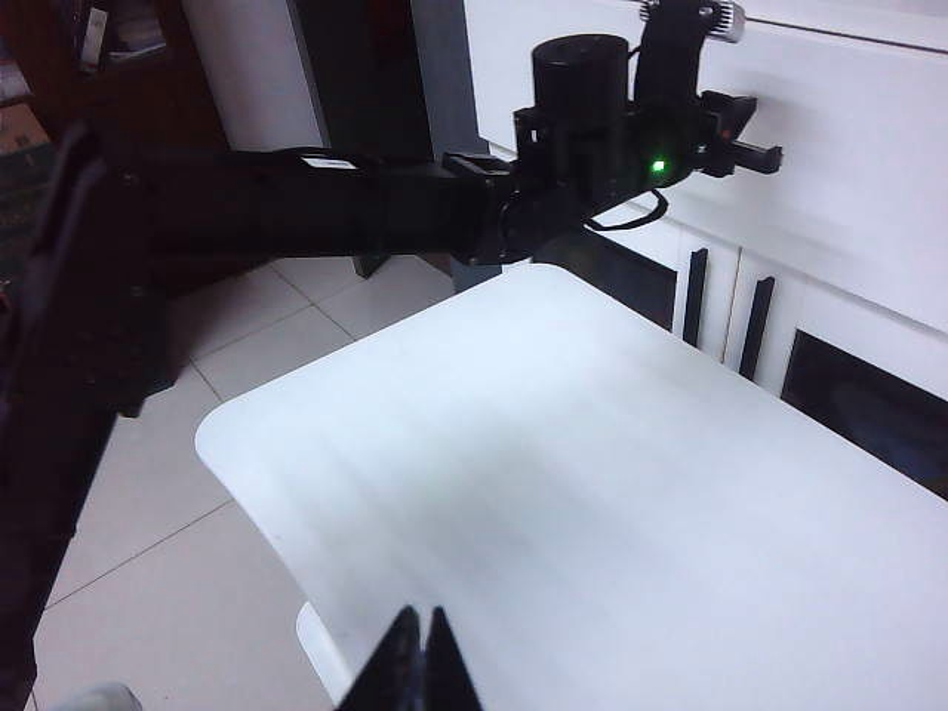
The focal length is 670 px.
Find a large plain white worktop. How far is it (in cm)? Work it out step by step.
Position in the image: (593, 474)
Edges: (224, 487), (920, 487)
Size in pixels = 920 - 224 = 696 px
Real size ≈ 59.9 cm
Distance = focal length · real size / size in pixels = 670 · 59.9 / 696 = 57.7 cm
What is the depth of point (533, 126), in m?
0.430
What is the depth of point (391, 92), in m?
2.140
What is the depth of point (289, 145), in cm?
249.1
